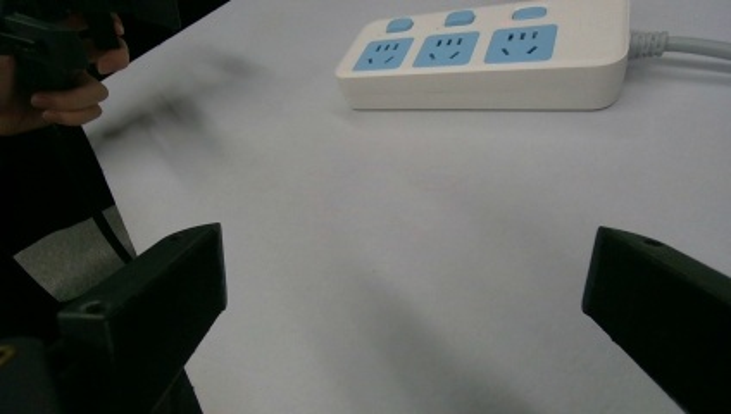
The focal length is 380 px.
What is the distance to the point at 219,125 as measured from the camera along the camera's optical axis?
31.9 cm

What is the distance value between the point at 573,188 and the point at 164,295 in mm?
173

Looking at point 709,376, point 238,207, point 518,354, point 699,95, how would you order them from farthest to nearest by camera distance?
point 238,207 → point 699,95 → point 518,354 → point 709,376

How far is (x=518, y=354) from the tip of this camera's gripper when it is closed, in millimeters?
75

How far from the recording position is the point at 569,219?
0.17 meters

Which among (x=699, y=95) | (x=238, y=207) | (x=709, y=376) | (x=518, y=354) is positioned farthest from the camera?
(x=238, y=207)

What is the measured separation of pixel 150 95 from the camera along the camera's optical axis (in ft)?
1.34

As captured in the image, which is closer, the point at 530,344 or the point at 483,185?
the point at 530,344

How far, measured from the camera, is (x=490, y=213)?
0.18m

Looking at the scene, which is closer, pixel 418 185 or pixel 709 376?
pixel 709 376

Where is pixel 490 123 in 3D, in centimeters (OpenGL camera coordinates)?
(7.3, 4.8, -21.8)

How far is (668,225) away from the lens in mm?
151

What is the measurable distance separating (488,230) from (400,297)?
5.2cm

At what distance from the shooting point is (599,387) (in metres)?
0.13

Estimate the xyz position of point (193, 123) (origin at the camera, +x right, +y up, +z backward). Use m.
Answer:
(-0.154, 0.075, -0.336)

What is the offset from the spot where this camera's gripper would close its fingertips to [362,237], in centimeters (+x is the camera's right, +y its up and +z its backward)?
(-1.0, -1.0, -8.6)

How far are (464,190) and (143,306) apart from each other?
0.16 metres

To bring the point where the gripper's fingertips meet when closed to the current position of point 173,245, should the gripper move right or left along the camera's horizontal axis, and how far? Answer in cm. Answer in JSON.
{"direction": "left", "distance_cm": 4.9}

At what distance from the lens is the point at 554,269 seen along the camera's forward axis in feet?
0.51

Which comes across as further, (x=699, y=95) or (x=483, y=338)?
(x=699, y=95)

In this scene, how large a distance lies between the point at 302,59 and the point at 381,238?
0.729ft

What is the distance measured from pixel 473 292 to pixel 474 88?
0.12m

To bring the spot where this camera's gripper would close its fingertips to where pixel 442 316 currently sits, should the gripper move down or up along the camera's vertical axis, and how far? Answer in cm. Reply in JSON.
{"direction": "down", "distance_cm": 4.0}

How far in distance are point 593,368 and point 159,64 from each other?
52.1 cm

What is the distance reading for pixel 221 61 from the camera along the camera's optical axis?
15.79 inches

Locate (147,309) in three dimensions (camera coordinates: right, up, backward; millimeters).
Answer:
(-37, -18, -64)

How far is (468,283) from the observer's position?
16.4cm
